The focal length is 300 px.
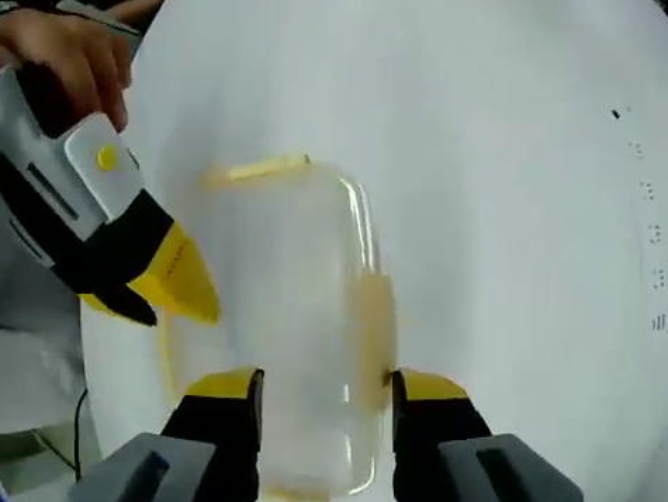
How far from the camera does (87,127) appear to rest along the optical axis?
2.36 inches

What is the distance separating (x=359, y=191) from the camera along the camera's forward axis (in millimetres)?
202

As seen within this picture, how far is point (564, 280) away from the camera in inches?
6.80

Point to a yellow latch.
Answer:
(369, 308)

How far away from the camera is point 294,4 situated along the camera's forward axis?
250 mm

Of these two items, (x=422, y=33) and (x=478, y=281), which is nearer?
(x=478, y=281)

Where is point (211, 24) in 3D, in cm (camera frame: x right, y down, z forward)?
(-15.0, -28.3, 26.8)

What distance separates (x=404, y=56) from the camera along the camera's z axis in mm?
217

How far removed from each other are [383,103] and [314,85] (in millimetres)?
62

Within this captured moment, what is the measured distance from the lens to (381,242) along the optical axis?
0.199 metres

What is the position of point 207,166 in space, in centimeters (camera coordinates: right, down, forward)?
(-10.8, -7.2, 23.1)

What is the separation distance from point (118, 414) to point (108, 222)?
0.274m

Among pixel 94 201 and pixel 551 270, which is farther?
pixel 551 270

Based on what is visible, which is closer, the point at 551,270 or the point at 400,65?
the point at 551,270

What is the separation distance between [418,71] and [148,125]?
27.7 centimetres

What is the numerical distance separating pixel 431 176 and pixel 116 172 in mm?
190

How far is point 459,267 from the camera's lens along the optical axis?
0.189 m

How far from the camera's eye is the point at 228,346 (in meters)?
0.203
